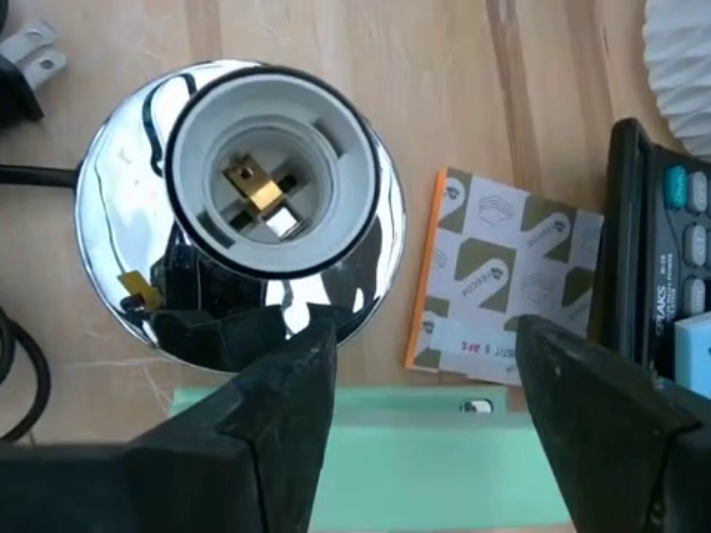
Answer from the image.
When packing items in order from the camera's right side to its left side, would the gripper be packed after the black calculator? yes
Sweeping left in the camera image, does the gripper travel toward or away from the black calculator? away from
